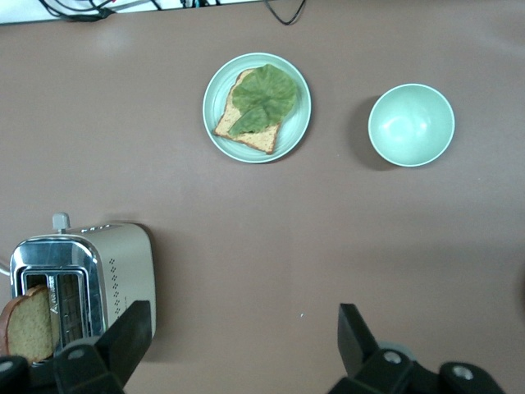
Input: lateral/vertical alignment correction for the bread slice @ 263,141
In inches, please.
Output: 0.3 inches right / 5.2 inches up
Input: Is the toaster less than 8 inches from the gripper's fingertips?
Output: No
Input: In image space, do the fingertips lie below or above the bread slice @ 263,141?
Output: Below
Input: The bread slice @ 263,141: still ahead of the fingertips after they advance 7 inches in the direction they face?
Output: Yes
